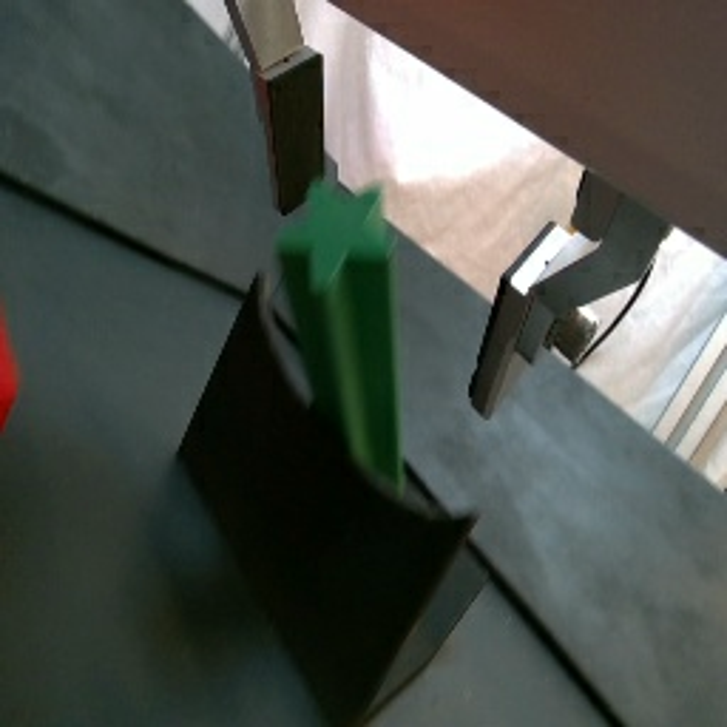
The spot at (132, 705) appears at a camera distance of 11.5cm.
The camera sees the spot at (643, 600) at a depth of 33.0cm.
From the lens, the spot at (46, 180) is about 31.1cm away.
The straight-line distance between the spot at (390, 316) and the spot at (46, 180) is 30.2cm.
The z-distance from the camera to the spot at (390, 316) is 13.3cm.
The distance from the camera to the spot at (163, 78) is 40.2cm.
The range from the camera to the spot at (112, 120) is 35.6cm.
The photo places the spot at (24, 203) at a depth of 29.7cm.
